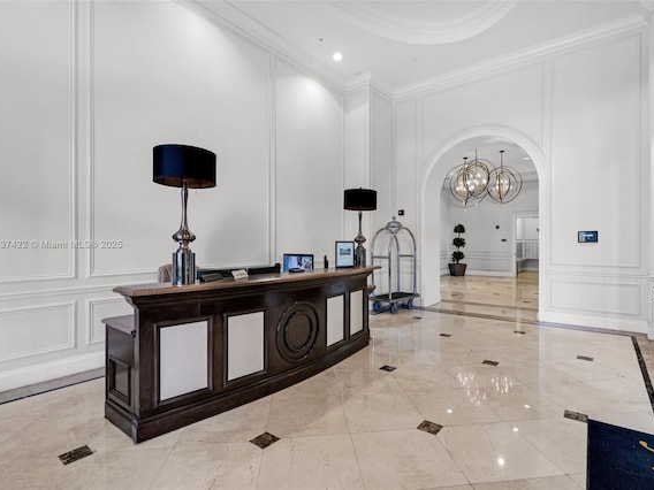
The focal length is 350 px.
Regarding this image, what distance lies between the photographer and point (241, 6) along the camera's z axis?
4609mm

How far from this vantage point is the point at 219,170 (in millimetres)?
4532

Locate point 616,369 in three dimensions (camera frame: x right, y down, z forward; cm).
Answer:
(289, 124, 334)

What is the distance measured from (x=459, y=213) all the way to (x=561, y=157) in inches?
349

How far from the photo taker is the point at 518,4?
14.6 feet

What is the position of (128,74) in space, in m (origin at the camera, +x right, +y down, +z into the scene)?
(-2.07, -1.79, 3.76)

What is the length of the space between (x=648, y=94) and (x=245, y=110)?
540 cm

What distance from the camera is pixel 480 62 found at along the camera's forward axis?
5869mm

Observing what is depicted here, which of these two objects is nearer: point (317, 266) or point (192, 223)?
point (192, 223)

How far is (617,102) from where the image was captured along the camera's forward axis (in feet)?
15.5

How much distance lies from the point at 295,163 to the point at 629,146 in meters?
4.79

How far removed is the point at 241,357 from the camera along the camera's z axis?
2761 millimetres

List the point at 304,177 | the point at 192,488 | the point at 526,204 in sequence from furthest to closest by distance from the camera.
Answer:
the point at 526,204 → the point at 304,177 → the point at 192,488

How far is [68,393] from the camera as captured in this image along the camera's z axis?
3037mm

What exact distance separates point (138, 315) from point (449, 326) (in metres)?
4.27

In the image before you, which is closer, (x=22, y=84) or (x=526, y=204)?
(x=22, y=84)

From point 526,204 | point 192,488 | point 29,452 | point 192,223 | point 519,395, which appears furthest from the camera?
point 526,204

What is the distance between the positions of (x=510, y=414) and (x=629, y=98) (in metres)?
4.85

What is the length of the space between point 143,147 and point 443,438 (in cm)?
391

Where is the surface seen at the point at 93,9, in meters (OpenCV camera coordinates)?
(-2.27, -2.30, 3.51)

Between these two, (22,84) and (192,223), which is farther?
(192,223)

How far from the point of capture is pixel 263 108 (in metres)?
5.09

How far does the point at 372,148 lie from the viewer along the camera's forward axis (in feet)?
20.9
